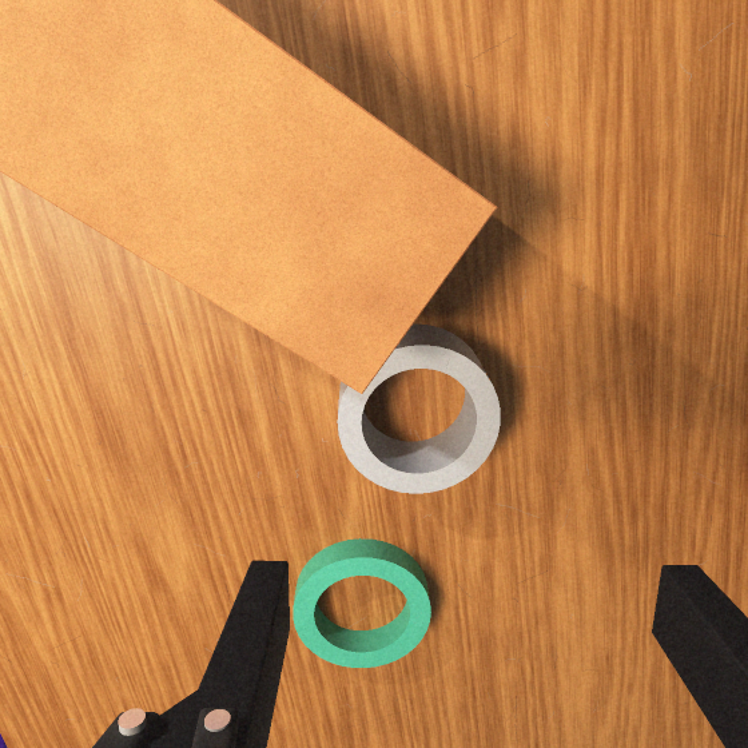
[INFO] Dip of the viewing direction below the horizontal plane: 69 degrees
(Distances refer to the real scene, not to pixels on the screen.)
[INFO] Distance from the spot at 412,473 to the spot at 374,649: 180 millimeters
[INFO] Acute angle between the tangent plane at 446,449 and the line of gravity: 0 degrees
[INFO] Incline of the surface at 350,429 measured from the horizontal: 0 degrees
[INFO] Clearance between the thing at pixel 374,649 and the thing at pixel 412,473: 74 millimeters
